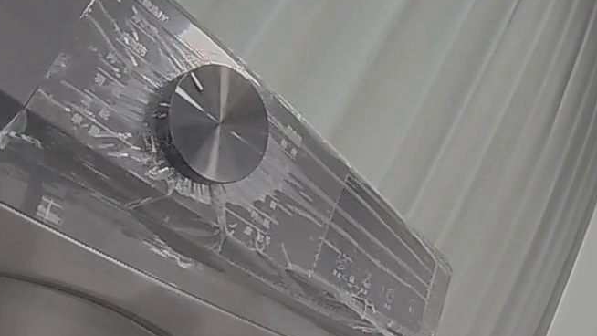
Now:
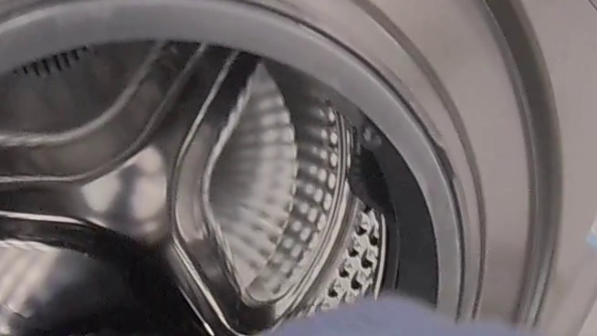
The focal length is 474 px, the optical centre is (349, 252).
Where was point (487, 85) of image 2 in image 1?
out of view
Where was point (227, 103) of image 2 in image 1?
hidden
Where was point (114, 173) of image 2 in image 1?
out of view
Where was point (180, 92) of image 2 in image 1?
out of view
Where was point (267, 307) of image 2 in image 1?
out of view
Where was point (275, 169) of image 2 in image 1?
out of view
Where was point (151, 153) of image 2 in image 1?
out of view
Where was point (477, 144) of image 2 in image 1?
out of view
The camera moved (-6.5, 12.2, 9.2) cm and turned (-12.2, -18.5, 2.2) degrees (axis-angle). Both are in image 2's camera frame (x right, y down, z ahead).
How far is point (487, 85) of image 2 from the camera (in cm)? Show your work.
In image 1: out of view, so can't triangulate
Depth: about 21.3 cm
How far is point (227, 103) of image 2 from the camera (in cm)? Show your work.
In image 1: hidden, so can't triangulate
Depth: about 43.7 cm
